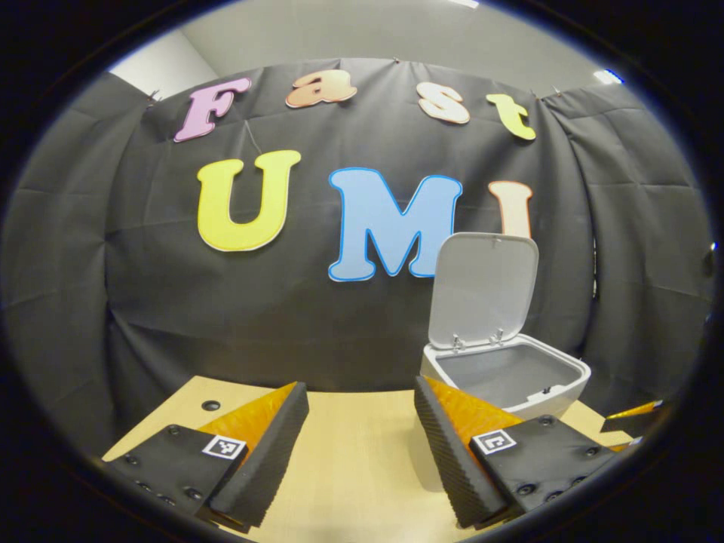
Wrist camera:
Which lies at the greater depth: the surface at column 293, row 153 or the surface at column 458, row 266? Use a full sentence.

Between the surface at column 293, row 153 and the surface at column 458, row 266, the object deeper in the scene is the surface at column 293, row 153.

what depth is the surface at column 558, row 286 at
Answer in millimetres. Use a full sentence.

Relative to the camera, the surface at column 558, row 286 sits at a depth of 723 mm.

What's the camera depth reading for the surface at column 415, row 104 (millimetres)? Use a full sentence.

The estimated depth of the surface at column 415, row 104 from the camera is 684 mm.

Quick sanity check: the surface at column 344, row 373 more than 500 mm out from the camera? Answer yes or no.

Yes

What's the distance from my viewpoint to the surface at column 510, row 141 (millimetres)? Use a full sentence.

Measured from the camera, the surface at column 510, row 141 is 713 mm away.

Please tell me the depth of the surface at column 394, row 238 as seen from the camera. Answer in millimetres. Use a full sentence.

The z-distance from the camera to the surface at column 394, row 238 is 673 mm.

How much distance lies between the surface at column 344, row 373 and the surface at column 458, row 266, point to point (millimetres)? Use a full sentence.

Going straight from the surface at column 344, row 373 to the surface at column 458, row 266 covers 508 mm.

